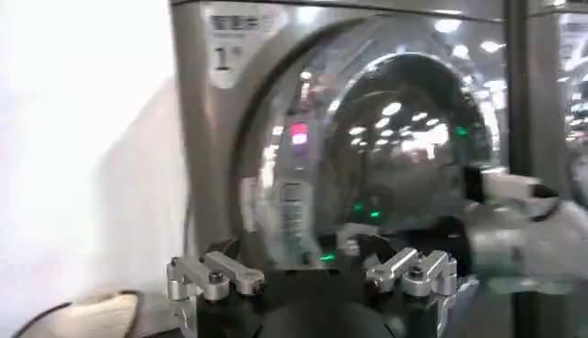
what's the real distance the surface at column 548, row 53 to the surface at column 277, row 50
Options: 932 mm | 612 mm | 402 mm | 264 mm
612 mm
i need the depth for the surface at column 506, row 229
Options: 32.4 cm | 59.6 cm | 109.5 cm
32.4 cm
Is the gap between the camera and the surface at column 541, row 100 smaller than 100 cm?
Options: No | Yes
Yes
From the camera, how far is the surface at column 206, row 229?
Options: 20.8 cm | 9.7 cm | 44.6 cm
44.6 cm
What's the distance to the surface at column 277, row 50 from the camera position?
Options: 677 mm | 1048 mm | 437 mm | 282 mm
437 mm
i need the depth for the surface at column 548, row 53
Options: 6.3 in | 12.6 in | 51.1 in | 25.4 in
25.4 in
